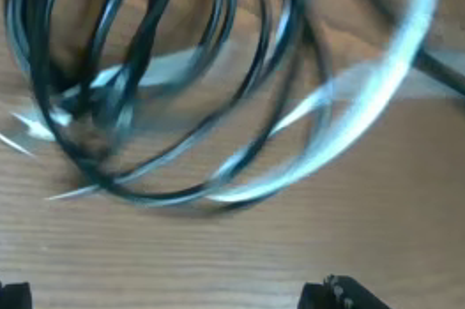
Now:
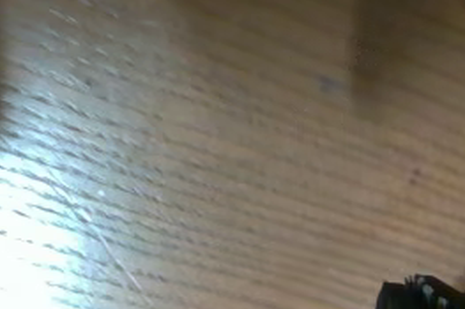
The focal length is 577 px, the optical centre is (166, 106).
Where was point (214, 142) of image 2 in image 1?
out of view
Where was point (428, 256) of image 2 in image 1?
out of view
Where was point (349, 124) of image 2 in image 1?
out of view
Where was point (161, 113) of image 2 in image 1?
out of view
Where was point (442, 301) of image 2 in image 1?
on the gripper
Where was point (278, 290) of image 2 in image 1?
out of view
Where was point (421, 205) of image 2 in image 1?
out of view
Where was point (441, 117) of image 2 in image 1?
out of view
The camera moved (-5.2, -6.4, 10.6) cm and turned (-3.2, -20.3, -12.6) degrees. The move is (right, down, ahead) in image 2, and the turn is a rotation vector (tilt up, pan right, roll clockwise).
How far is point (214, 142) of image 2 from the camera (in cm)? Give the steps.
Same point in image 1: out of view, so can't triangulate
Depth ≈ 12.7 cm
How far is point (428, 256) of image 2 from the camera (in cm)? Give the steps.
Same point in image 1: out of view, so can't triangulate
Depth ≈ 14.9 cm
